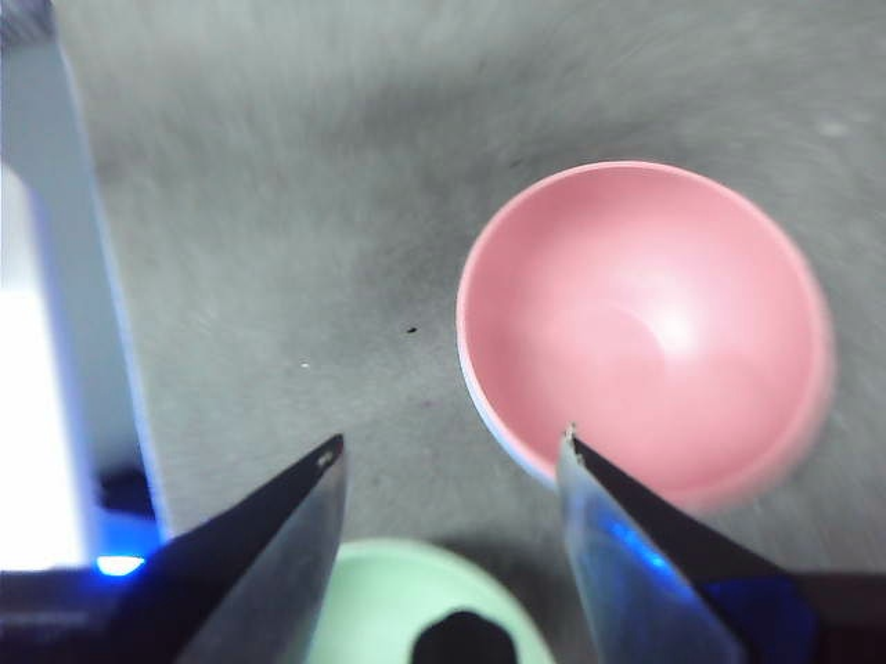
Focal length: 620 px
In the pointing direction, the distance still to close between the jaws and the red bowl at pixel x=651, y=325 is 0.20 meters.
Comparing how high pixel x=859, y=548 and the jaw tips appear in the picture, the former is lower.
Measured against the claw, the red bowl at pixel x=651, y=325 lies right.
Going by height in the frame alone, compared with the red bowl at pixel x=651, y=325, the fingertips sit lower.
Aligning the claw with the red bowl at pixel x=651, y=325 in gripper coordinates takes 0.11 meters to the right and 0.05 meters down.
